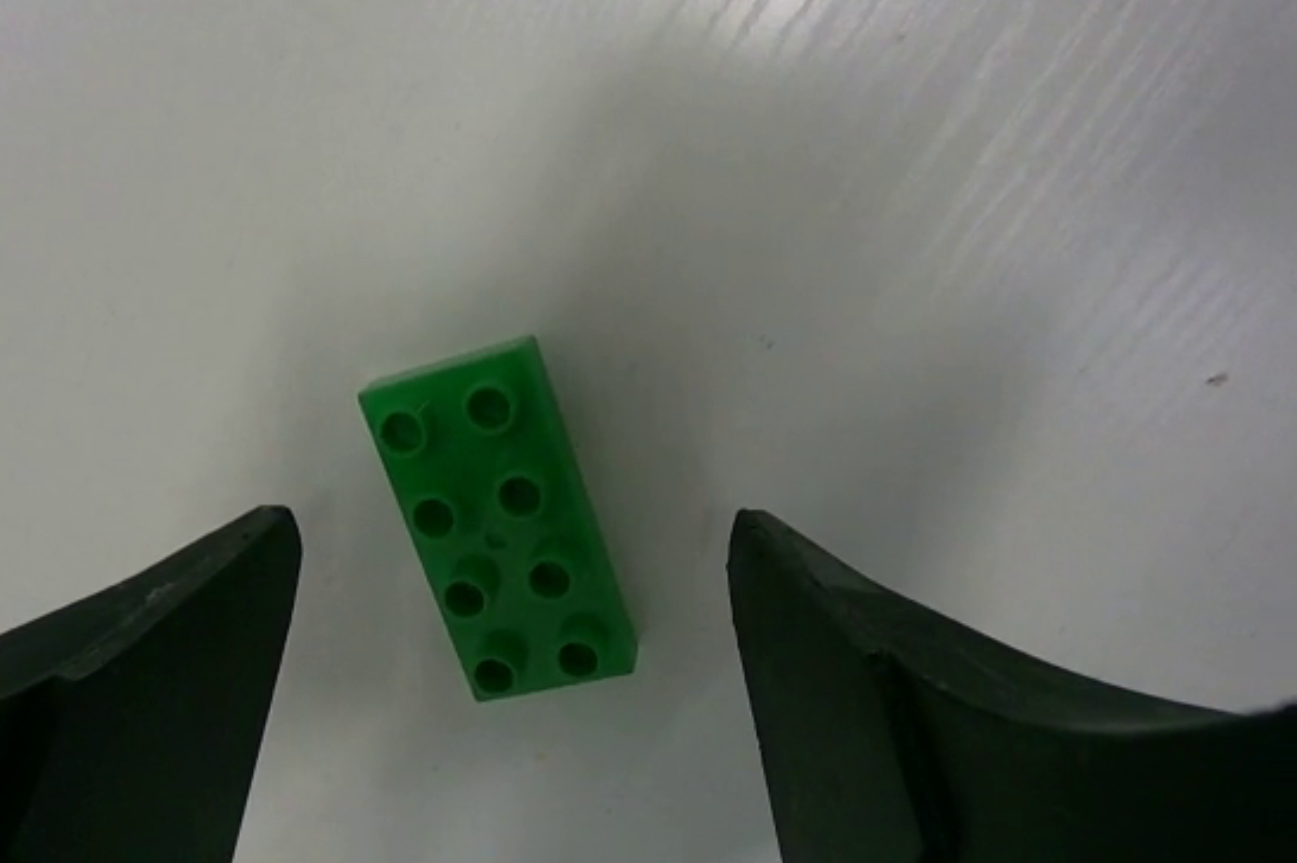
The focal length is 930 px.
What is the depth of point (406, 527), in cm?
15.9
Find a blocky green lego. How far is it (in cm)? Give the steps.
Position in the image: (473, 439)
Edge pixels: (421, 554), (587, 498)
Span in pixels = sqrt((587 - 421)^2 + (554 - 498)^2) = 175 px
Real span ≈ 3.1 cm
Distance from the camera = focal length * real span / span in pixels = 930 * 3.1 / 175 = 16.5 cm
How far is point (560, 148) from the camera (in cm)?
14.9
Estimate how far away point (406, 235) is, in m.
0.16
